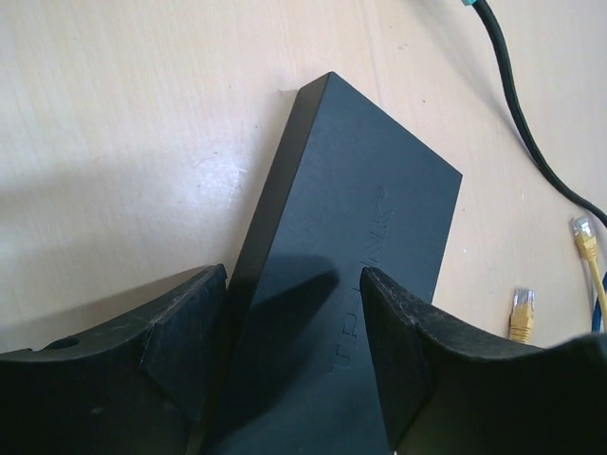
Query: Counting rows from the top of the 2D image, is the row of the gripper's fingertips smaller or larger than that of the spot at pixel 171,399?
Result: smaller
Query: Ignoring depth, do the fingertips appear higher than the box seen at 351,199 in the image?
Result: no
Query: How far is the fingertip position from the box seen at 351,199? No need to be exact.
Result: 4 cm
